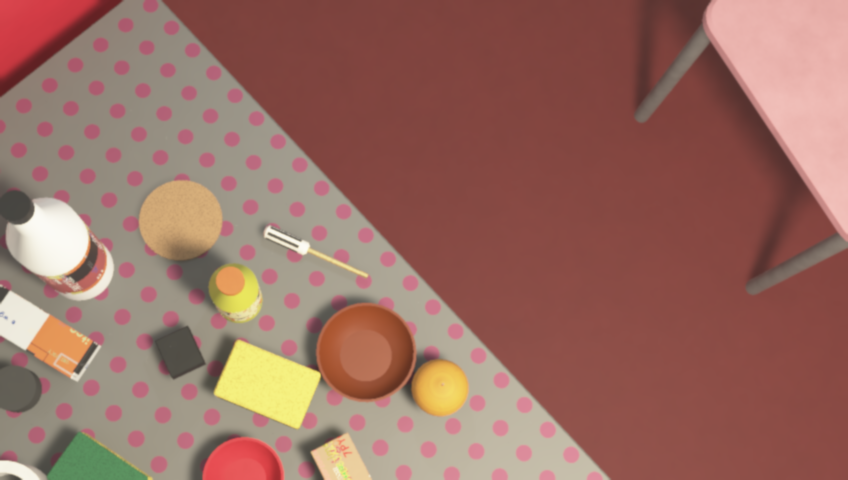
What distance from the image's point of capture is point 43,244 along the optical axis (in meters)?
1.19

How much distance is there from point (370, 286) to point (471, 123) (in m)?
0.84

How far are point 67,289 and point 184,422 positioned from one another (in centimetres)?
20.3

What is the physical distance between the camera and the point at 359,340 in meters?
1.41

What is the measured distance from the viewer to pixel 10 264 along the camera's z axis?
4.592 ft

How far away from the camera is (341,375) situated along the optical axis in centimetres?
139.1

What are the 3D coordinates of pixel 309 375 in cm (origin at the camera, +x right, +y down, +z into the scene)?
(-13.1, 15.6, 136.1)

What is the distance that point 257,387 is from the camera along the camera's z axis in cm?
135.4

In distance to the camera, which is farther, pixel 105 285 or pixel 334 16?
pixel 334 16

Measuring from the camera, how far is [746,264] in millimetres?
2185

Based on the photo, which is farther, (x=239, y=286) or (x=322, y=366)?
(x=322, y=366)

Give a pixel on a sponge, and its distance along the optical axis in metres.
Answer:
[267,384], 1.355 metres

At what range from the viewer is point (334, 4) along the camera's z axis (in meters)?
2.24

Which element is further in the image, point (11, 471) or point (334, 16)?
point (334, 16)

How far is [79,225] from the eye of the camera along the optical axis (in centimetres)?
122.7

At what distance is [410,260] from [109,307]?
32.30 inches

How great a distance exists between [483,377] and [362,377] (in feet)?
0.47

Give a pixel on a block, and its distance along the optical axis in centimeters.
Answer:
(180, 352), 136.9 centimeters

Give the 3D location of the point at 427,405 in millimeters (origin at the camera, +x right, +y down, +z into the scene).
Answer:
(4, 189, 1351)
